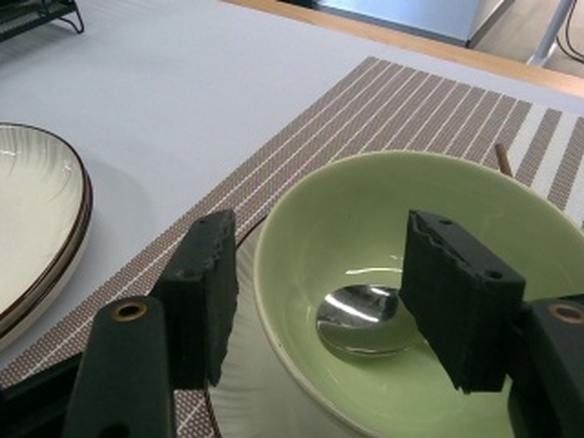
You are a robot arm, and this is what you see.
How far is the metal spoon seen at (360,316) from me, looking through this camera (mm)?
About 171 mm
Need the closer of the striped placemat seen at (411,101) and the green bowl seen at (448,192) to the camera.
The green bowl
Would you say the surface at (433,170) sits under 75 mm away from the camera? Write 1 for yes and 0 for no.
0
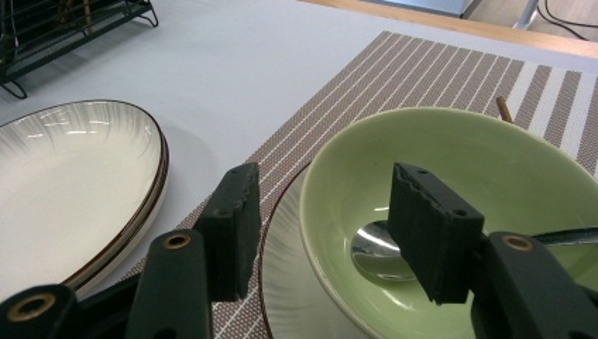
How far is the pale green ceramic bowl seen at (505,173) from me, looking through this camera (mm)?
About 151 mm
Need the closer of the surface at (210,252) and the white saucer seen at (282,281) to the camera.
The surface at (210,252)
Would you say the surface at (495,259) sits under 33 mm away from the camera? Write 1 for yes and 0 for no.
0
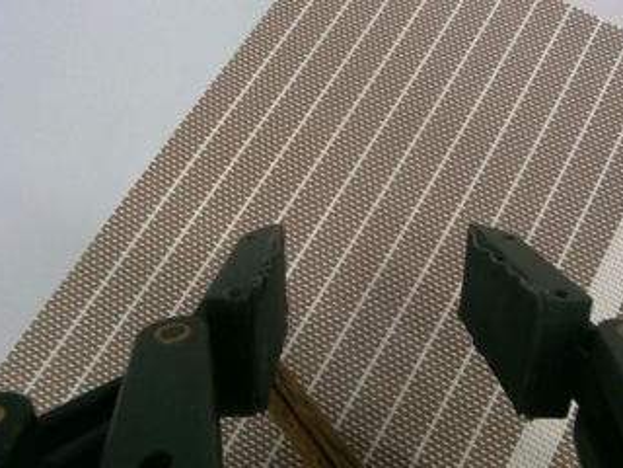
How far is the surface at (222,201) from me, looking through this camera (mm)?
About 149 mm
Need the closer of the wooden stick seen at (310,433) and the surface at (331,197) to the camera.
The wooden stick seen at (310,433)
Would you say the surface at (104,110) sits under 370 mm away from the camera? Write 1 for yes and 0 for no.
1
